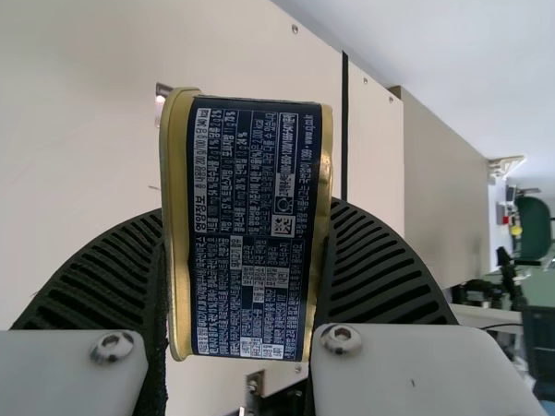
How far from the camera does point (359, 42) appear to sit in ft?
2.429

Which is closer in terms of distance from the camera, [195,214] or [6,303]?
[195,214]

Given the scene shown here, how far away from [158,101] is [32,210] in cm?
17.8

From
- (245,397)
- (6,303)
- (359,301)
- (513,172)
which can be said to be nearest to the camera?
(359,301)

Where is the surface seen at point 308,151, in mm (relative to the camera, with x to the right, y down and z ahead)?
(9, -16, 101)

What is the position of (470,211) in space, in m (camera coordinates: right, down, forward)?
(0.821, 0.015, 1.534)

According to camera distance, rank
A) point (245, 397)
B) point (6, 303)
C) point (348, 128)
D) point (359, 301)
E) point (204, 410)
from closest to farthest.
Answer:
point (359, 301) → point (6, 303) → point (204, 410) → point (245, 397) → point (348, 128)

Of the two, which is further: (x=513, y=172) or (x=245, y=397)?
(x=513, y=172)

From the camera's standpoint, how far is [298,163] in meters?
0.101

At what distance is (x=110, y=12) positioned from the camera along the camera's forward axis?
0.369 metres

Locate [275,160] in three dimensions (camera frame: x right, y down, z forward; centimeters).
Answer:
(-0.1, -1.3, 10.1)

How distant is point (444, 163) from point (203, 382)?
1.108 m

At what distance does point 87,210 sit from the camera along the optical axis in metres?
0.351

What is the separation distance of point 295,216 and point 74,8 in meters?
0.368

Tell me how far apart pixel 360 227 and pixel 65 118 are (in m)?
0.330

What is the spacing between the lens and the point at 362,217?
0.118 meters

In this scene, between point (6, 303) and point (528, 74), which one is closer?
point (6, 303)

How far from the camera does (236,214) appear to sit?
105 millimetres

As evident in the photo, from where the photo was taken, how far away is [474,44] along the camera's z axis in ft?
2.469

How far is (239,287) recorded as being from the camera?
11.1 cm

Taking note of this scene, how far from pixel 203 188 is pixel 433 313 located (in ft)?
0.219

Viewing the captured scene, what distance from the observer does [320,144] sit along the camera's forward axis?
10.1 centimetres

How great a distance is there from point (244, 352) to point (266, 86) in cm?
49.8
